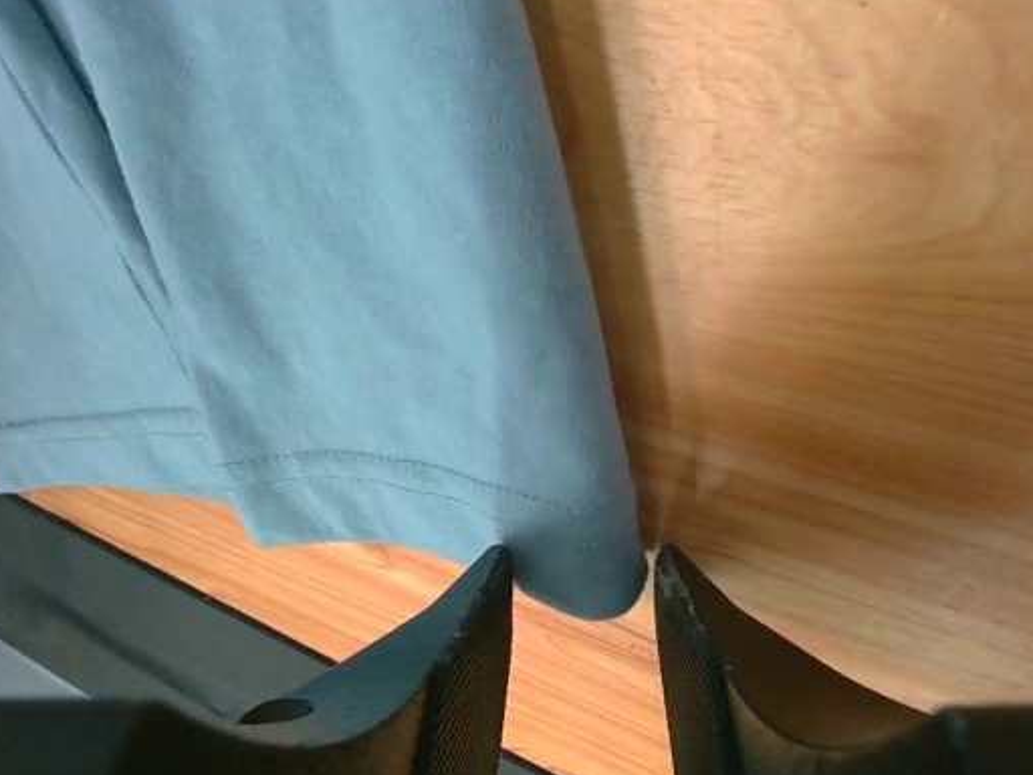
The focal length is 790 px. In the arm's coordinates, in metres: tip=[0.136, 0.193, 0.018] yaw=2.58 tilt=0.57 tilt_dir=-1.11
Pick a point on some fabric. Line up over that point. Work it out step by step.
Fabric: pixel (269, 269)
Spot straight below the gripper: (584, 565)
Error right in the image: about -0.067 m
Error up in the image: about 0.048 m
Image right, in the arm's axes = (cos(yaw), sin(yaw)) = (cos(2.58), sin(2.58)) = (-0.846, 0.533)
Image up, in the arm's axes = (-sin(yaw), cos(yaw)) = (-0.533, -0.846)
Move = error right * image right + error up * image up = -0.067 * (-0.846, 0.533) + 0.048 * (-0.533, -0.846) = (0.031, -0.076) m
Goal = tip + move = (0.136, 0.193) + (0.031, -0.076) = (0.167, 0.117) m
Distance to move = sqrt(0.031^2 + (-0.076)^2) = 0.082 m
Already lined up (within 0.02 m)? 0.082 >= 0.02, so no
